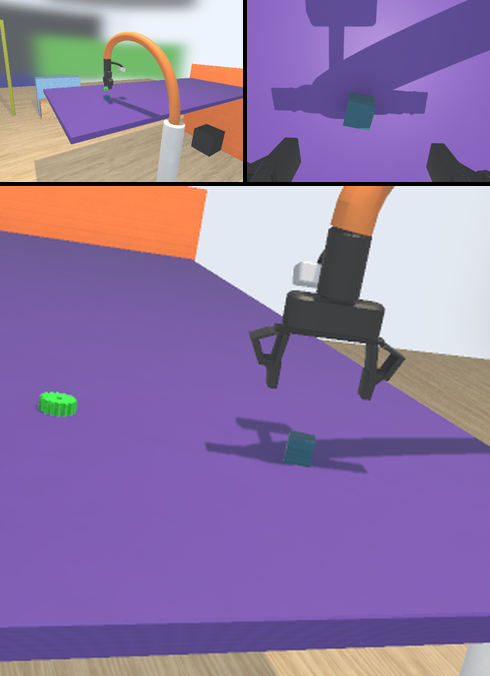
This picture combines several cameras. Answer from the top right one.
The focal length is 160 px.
1. Say how far point 431,66 is from the cube located at 359,111. Answer in a sentence.
They're about 100 mm apart.
2. Please give distance of point 359,142 from point 466,142. Tell me briefly.
Just about 150 mm.
3. Let me check the distance from point 305,23 to point 441,52. Answer in a sentence.
I'd say 153 mm.
4. In this image, which is closer: the cube located at 359,111 or point 359,142? Answer in a sentence.
The closer one is the cube located at 359,111.
5. Camera distance of point 441,52? Answer in a sentence.
Point 441,52 sits about 185 mm away.
6. I'd like the distance from the camera to point 305,23. Tell me briefly.
171 mm from the camera.
